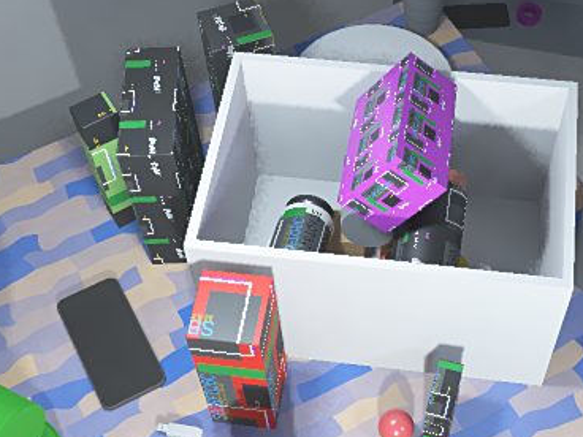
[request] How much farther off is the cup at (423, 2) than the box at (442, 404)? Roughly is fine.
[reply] 0.34 m
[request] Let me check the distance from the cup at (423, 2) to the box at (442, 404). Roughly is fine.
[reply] 0.59 m
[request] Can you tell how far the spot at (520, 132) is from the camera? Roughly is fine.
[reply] 1.19 m
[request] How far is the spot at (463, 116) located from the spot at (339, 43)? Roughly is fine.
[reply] 0.32 m
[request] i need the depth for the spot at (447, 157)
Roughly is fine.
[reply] 1.05 m
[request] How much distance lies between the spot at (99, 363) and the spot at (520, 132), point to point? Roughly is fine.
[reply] 0.55 m
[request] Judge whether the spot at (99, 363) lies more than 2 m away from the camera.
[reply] no
